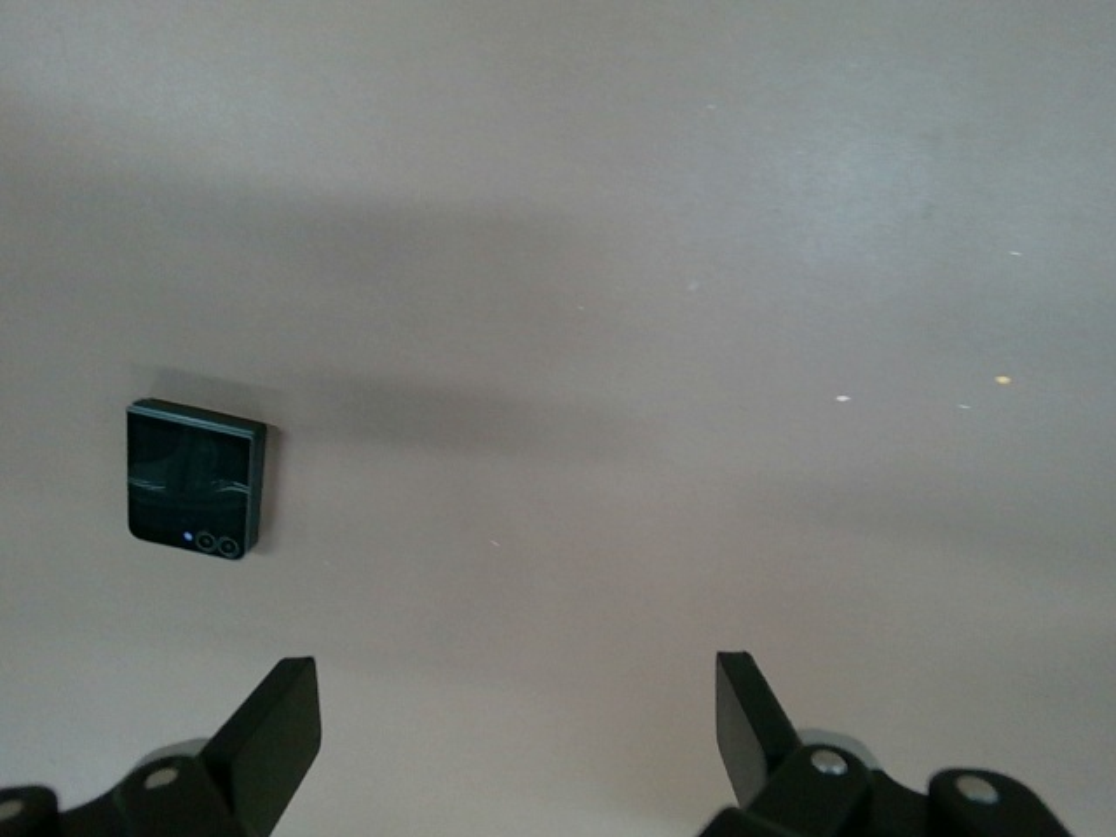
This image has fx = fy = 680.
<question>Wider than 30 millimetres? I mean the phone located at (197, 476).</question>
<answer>Yes</answer>
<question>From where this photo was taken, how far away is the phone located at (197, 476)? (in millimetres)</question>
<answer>373 millimetres</answer>
